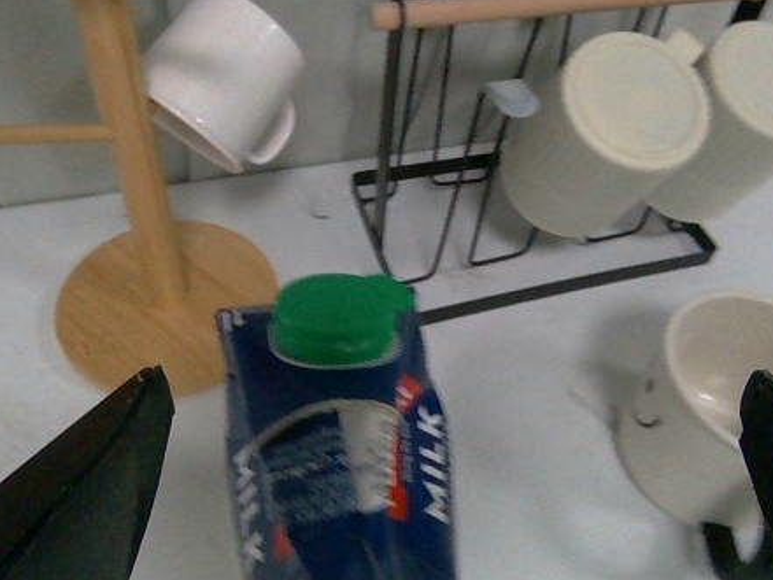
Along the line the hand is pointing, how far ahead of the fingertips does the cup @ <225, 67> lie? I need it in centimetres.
23.9 centimetres
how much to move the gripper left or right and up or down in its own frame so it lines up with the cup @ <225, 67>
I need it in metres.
0.079 metres left, 0.027 metres down
